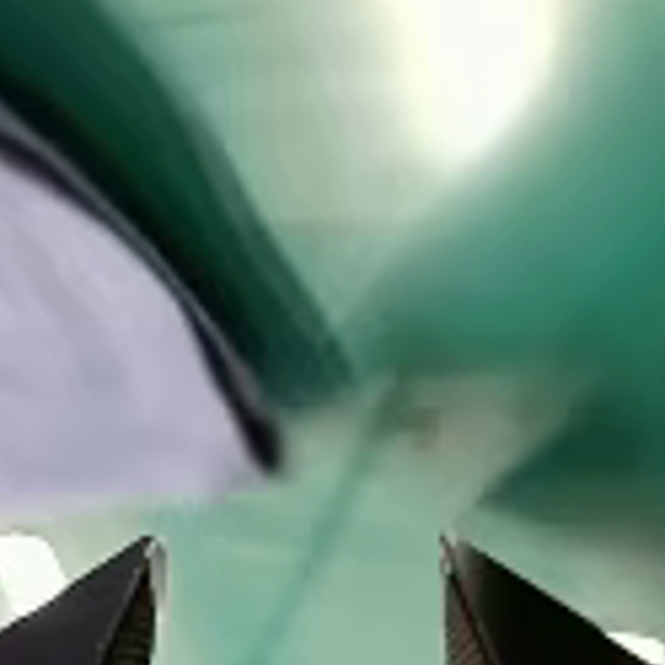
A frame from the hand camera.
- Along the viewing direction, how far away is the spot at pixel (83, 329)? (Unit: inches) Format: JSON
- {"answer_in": 6.8}
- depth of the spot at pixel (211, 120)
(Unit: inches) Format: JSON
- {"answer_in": 5.9}
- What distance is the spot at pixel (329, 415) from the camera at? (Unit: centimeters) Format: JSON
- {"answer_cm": 16.6}
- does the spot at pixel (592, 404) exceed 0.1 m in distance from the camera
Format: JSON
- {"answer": true}
